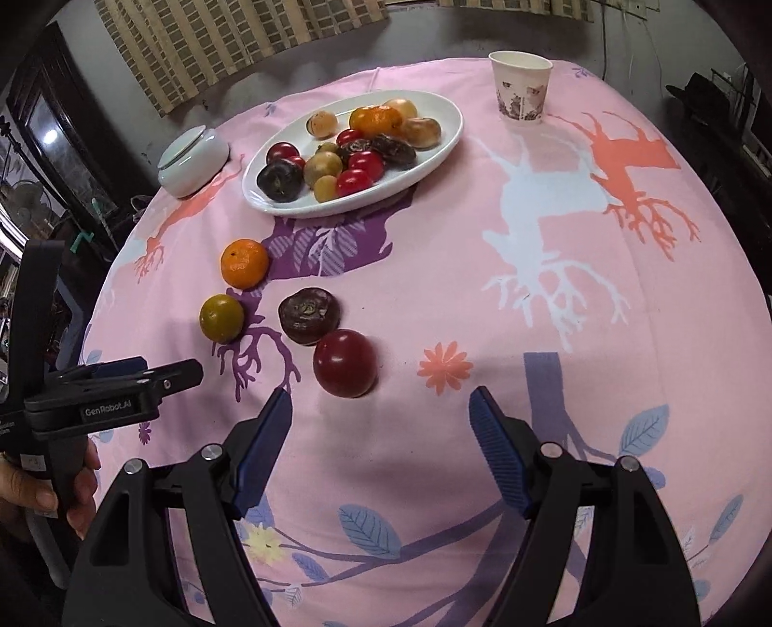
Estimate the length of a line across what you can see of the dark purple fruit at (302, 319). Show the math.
Real size ≈ 4.2 cm
Endpoints: (285, 333), (333, 296)
Size in the image = sqrt((333 - 285)^2 + (333 - 296)^2) = 61 px
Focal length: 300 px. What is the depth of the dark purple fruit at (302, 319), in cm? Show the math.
Depth = focal length * real size / size in the image = 300 * 4.2 / 61 = 20.7 cm
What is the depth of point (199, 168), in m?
0.367
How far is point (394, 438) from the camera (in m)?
0.164
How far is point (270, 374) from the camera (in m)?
0.204
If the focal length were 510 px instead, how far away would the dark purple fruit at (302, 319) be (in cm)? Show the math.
Depth = focal length * real size / size in the image = 510 * 4.2 / 61 = 35.1 cm
